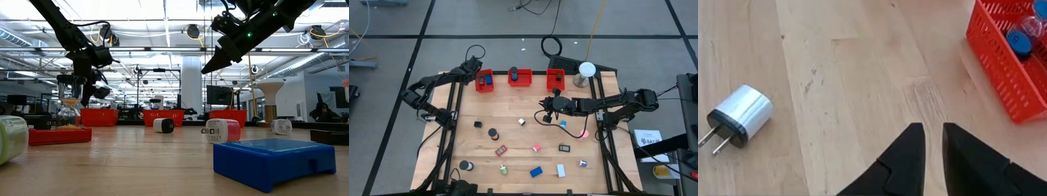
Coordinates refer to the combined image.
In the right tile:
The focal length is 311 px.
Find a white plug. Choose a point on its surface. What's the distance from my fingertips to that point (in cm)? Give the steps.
Where the fingertips would meet: pixel (934, 136), depth ≈ 10.9 cm
White plug: pixel (739, 116), depth ≈ 21.5 cm
Forward = object depth - fingertip depth = 21.5 - 10.9 = 10.6 cm
Right of the fingertips ≈ -12.5 cm
Down from the fingertips ≈ 0.5 cm
Straight-line distance = sqrt(forward^2 + right^2 + down^2) = sqrt(10.6^2 + (-12.5)^2 + 0.5^2) = 16.4 cm
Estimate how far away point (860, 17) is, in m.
0.346
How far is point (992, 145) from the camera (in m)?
0.293
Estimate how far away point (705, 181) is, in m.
0.209
